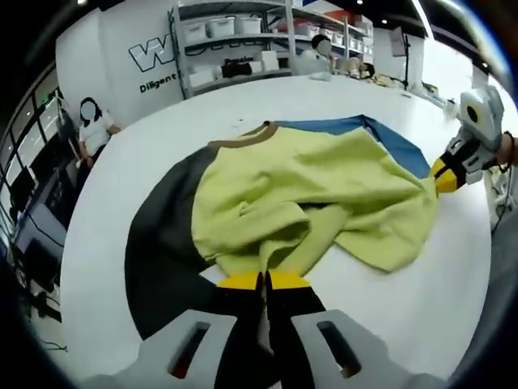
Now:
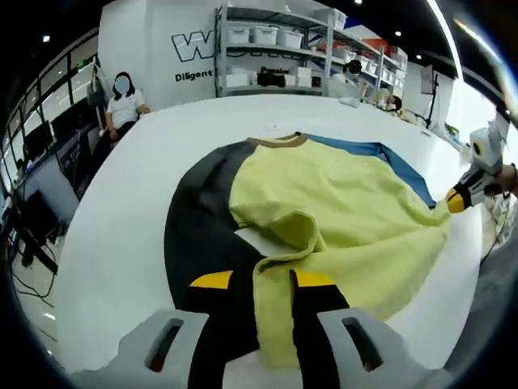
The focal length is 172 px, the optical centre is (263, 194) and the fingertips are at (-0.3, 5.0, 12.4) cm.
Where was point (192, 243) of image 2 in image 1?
[158, 295]
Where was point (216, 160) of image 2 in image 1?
[174, 180]
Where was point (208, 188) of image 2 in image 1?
[168, 217]
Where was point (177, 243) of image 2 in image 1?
[140, 301]
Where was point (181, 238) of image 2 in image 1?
[144, 294]
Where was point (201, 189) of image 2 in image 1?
[159, 223]
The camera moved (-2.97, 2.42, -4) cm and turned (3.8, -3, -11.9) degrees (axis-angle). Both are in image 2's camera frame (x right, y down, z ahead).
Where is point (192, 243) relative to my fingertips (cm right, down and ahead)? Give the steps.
Same point in image 1: (158, 295)
Lens distortion: too large to triangulate
Estimated depth ≈ 14.0 cm
Right of the camera ≈ -6.3 cm
Down from the camera ≈ 4.4 cm
From the fingertips = (right, down, depth) − fingertips = (-6.3, 4.4, 14.0) − (-0.3, 5.0, 12.4) = (-6.0, -0.6, 1.6) cm
Would the fingertips close on that exact spot? no
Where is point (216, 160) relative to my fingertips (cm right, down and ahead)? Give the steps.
Same point in image 1: (174, 180)
Lens distortion: too large to triangulate
Estimated depth ≈ 24.8 cm
Right of the camera ≈ -7.0 cm
Down from the camera ≈ -5.0 cm
From the fingertips = (right, down, depth) − fingertips = (-7.0, -5.0, 24.8) − (-0.3, 5.0, 12.4) = (-6.7, -10.0, 12.4) cm
Would the fingertips close on that exact spot? no
